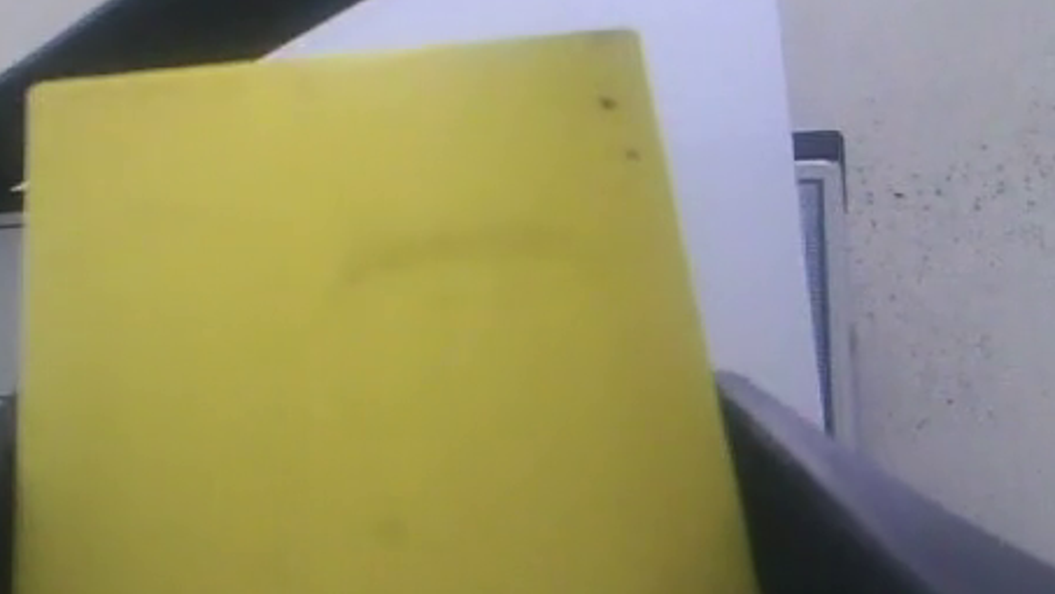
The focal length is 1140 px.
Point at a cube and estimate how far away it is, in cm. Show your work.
Location: (376, 394)
Edge pixels: (20, 429), (706, 359)
Size in pixels = sqrt((706 - 20)^2 + (429 - 359)^2) = 690 px
Physical size: about 6.2 cm
Distance from the camera = focal length * physical size / size in pixels = 1140 * 6.2 / 690 = 10.2 cm
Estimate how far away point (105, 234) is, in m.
0.110
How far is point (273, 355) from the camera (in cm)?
10.4
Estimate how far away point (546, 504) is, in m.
0.100
